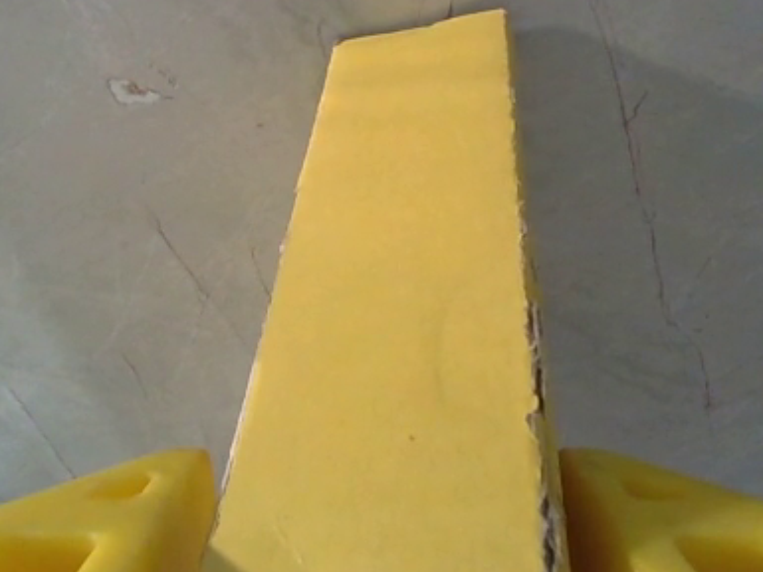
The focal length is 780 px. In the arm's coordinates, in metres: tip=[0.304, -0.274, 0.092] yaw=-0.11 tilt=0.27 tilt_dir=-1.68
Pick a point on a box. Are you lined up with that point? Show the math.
Box: pixel (399, 311)
Where the gripper would land: (379, 124)
Gap right in the image ≈ 0.002 m
Gap up in the image ≈ 0.021 m (as if seen from straight overhead; perspective puts the point's pixel below the landing spot)
Image right, in the arm's axes = (cos(yaw), sin(yaw)) = (cos(-0.11), sin(-0.11)) = (0.994, -0.110)
Image up, in the arm's axes = (-sin(yaw), cos(yaw)) = (0.110, 0.994)
Move = gap right * image right + gap up * image up = 0.002 * (0.994, -0.110) + 0.021 * (0.110, 0.994) = (0.004, 0.021) m
Goal = tip + move = (0.304, -0.274) + (0.004, 0.021) = (0.308, -0.253) m
Distance to move = sqrt(0.004^2 + 0.021^2) = 0.021 m
Lined up (within 0.02 m)? 0.021 >= 0.02, so no
